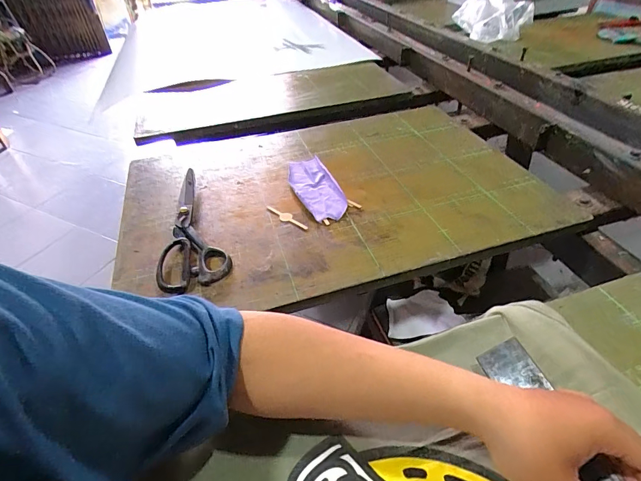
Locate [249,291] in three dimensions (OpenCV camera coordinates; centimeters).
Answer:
(-8.1, 5.8, 42.0)

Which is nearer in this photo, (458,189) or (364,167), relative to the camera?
(458,189)

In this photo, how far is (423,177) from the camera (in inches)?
23.25

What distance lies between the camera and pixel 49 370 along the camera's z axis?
0.171 m

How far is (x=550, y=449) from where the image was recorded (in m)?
0.223

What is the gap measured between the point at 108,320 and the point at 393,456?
0.225 meters

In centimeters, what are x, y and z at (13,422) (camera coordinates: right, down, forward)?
(-13.2, 7.8, 15.8)

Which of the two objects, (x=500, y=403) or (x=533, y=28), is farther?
(x=533, y=28)

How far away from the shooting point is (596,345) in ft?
1.145

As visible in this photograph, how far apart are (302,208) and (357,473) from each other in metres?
0.346

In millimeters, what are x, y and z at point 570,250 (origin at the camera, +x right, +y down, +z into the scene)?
(414, 17, 609)

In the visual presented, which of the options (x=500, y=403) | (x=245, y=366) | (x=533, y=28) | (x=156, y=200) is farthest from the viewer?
(x=533, y=28)

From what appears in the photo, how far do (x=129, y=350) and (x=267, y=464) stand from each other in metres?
0.150

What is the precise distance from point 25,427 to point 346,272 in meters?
0.315

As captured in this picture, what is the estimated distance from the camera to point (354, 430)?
0.979 feet

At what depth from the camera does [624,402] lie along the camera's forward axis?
288 mm

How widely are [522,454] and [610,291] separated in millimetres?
258

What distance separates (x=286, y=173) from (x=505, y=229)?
1.103 ft

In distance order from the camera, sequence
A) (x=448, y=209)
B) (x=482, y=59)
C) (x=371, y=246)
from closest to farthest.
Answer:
(x=371, y=246) → (x=448, y=209) → (x=482, y=59)

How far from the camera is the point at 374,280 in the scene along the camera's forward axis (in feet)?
1.397

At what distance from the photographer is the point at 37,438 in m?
0.168

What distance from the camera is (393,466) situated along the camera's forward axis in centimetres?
27.7

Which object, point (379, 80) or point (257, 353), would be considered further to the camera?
point (379, 80)
